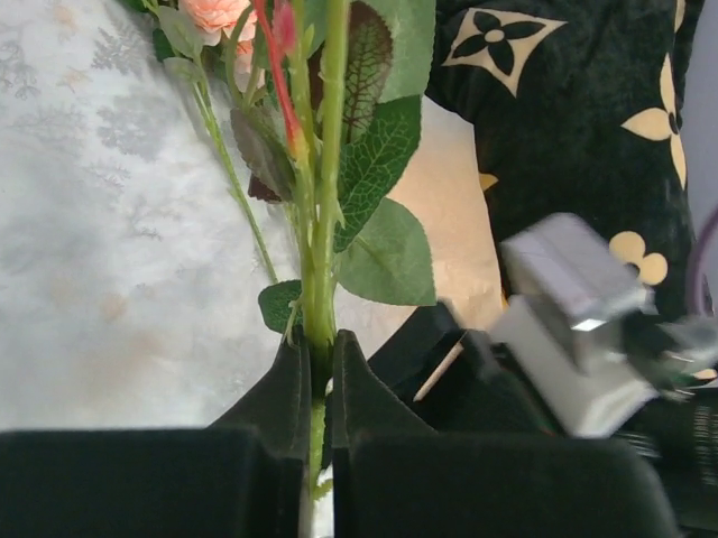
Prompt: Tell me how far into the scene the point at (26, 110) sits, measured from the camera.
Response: It's about 30.5 centimetres away.

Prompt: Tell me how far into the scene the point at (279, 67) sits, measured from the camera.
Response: It's about 11.3 centimetres away.

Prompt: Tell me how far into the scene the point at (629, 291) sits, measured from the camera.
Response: It's about 14.9 centimetres away.

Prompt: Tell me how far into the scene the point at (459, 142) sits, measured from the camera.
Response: It's about 65.5 centimetres away.

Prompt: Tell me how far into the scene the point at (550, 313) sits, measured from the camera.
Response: It's about 16.8 centimetres away.

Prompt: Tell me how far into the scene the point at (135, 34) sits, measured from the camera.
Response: It's about 36.9 centimetres away.

